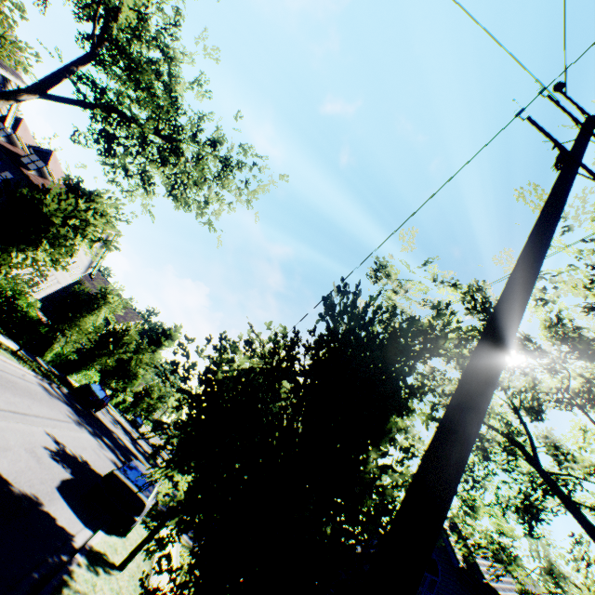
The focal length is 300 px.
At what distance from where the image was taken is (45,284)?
110 ft

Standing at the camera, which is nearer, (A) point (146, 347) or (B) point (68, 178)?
(B) point (68, 178)

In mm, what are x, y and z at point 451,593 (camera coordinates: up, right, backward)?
(-12558, 6525, -12617)

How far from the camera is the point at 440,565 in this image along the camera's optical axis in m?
13.9

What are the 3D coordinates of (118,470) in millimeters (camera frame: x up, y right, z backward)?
(-5947, -6138, -10203)

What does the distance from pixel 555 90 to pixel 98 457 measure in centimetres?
2178

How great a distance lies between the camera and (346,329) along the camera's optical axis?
387cm

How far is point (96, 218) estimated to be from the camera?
12625 mm

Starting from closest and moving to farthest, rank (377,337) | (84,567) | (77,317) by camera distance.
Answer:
(377,337)
(84,567)
(77,317)

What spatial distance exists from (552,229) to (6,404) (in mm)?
15110

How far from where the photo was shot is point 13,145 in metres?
31.2

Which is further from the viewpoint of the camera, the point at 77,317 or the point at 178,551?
the point at 77,317

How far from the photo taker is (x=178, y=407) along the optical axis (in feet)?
12.5

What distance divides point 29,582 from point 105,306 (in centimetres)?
1542

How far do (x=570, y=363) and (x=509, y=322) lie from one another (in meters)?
6.49

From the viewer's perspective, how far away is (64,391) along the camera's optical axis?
842 inches

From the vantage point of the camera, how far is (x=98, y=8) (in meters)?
13.9

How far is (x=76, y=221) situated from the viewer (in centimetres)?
1099

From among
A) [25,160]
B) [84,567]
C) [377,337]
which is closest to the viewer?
[377,337]

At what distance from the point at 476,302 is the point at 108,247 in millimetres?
13657

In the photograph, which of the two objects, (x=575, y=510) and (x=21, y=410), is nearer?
(x=575, y=510)

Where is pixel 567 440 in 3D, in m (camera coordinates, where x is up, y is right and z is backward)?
(-4.28, 8.10, -8.92)

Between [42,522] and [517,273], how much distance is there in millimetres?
10277
